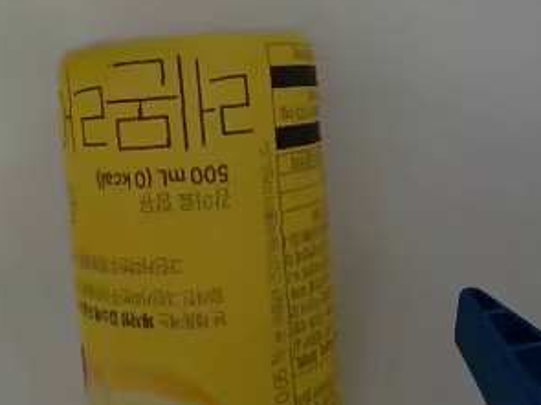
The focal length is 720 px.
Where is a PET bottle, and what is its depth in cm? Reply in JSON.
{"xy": [215, 365], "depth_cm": 15.0}
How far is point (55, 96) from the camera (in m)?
0.220
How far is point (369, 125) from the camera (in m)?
0.197
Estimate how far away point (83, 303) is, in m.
0.165
